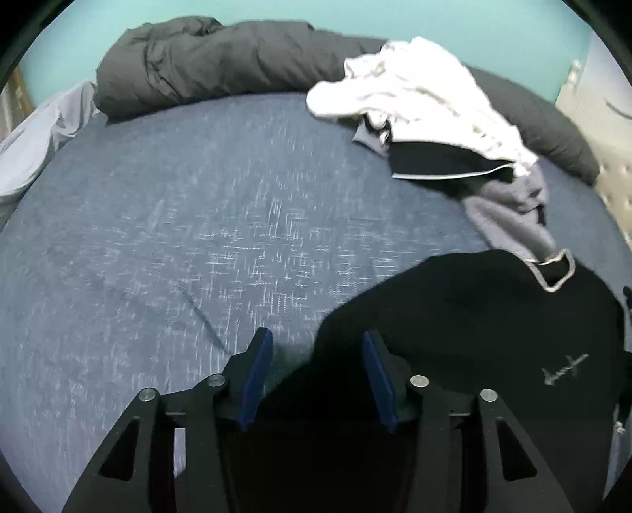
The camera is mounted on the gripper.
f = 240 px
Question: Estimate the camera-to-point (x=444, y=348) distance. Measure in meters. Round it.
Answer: 0.15m

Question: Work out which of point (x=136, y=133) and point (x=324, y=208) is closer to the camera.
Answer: point (x=324, y=208)

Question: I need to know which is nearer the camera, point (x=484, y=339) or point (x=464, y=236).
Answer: point (x=484, y=339)

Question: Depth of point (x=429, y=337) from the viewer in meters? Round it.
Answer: 0.16m

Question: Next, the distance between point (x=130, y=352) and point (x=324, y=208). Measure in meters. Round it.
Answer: 0.23m

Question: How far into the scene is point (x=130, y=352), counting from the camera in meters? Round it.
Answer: 0.15m

